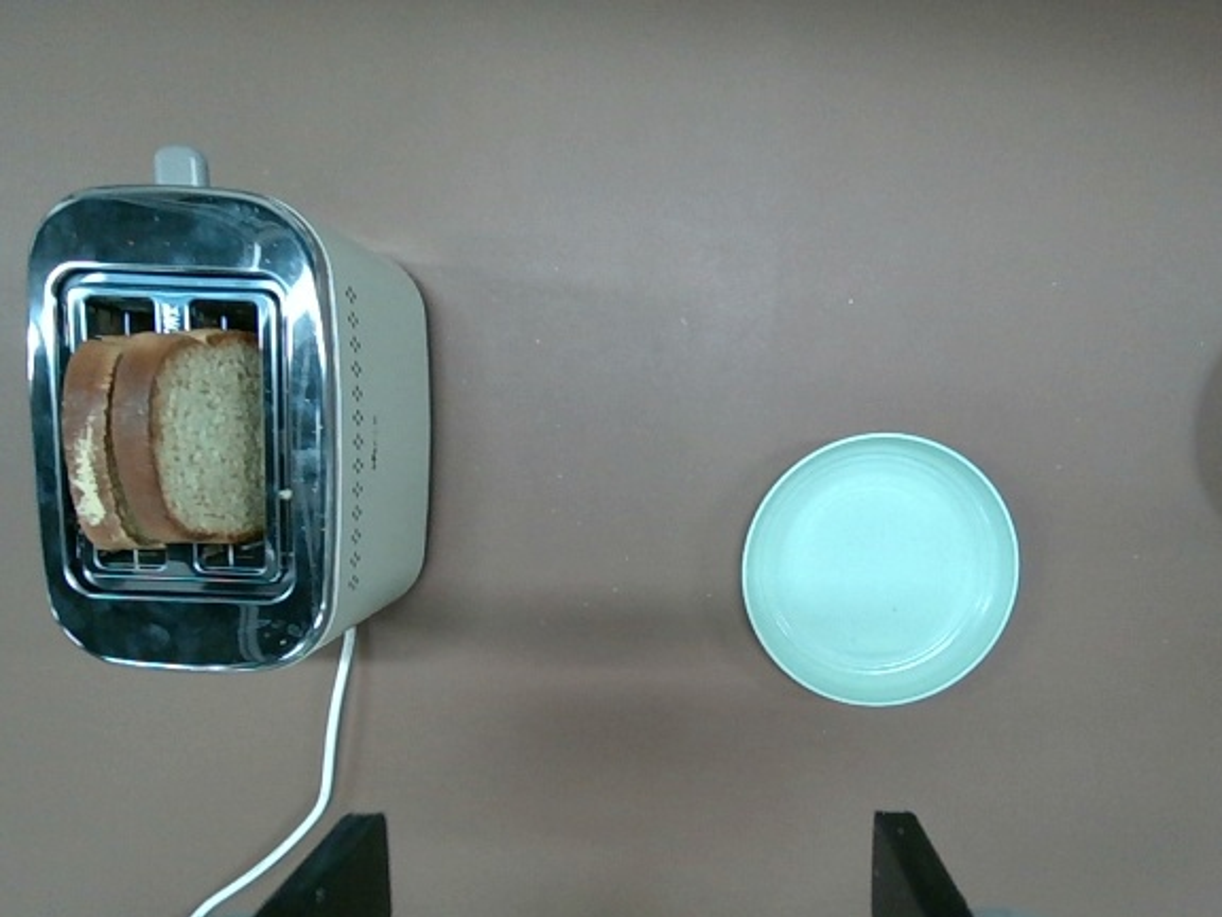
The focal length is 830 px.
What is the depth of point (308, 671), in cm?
61.9
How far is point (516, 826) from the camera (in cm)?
63.6
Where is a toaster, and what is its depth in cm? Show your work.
Pixel: (166, 255)
Opposite edges: (229, 192), (229, 669)
Size in pixels = 669 - 192 = 477 px
Real size ≈ 24.3 cm
Distance from the camera = focal length * real size / size in pixels = 830 * 24.3 / 477 = 42.3 cm
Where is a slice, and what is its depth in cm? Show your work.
Pixel: (185, 419)
Opposite edges: (187, 334), (187, 542)
Size in pixels = 542 - 334 = 208 px
Real size ≈ 10.0 cm
Distance from the camera = focal length * real size / size in pixels = 830 * 10.0 / 208 = 39.9 cm
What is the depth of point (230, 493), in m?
0.420
